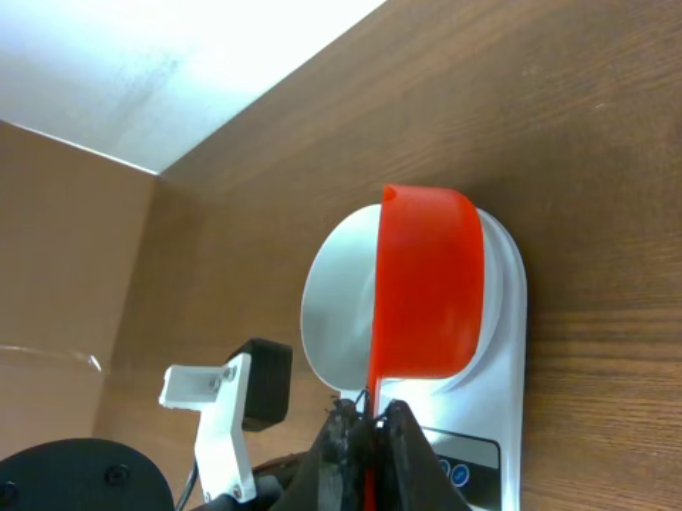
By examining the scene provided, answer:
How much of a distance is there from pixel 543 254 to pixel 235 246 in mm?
456

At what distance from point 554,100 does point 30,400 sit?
967 millimetres

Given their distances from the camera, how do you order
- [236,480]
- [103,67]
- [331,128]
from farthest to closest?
[103,67] > [331,128] > [236,480]

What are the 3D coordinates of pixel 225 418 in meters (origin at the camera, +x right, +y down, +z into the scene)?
(-0.057, 0.082, 0.236)

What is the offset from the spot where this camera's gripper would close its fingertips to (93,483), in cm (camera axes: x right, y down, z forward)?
(-8.1, 3.3, 4.9)

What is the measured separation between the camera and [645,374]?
0.23 m

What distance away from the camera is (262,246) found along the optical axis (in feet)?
1.95

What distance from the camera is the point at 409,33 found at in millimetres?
479

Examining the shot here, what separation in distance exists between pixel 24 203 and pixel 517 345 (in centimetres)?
96.4

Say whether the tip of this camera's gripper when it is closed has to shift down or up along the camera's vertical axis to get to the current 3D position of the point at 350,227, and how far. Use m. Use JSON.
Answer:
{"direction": "up", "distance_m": 0.054}

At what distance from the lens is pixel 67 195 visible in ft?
3.14

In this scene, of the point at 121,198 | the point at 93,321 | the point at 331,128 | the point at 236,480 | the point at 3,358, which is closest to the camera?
the point at 236,480

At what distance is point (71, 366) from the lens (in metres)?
0.91

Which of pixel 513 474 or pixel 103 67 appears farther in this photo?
pixel 103 67

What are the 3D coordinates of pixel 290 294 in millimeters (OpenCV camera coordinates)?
(-54, 43, 511)

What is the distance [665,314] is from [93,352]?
968 millimetres

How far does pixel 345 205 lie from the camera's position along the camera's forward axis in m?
0.48

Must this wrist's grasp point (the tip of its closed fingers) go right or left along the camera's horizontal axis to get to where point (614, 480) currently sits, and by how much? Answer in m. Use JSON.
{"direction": "right", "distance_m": 0.134}

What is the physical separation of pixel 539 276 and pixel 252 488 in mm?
209

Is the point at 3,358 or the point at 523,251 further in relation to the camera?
the point at 3,358

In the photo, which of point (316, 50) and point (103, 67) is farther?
point (103, 67)

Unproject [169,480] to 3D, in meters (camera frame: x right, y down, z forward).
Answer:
(-0.219, 0.290, 0.610)

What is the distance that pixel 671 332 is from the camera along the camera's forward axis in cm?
22.4

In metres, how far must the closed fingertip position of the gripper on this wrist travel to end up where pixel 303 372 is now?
0.37

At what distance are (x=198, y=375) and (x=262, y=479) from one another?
0.07m

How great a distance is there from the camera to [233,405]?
0.23m

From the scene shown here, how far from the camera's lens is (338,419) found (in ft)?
0.27
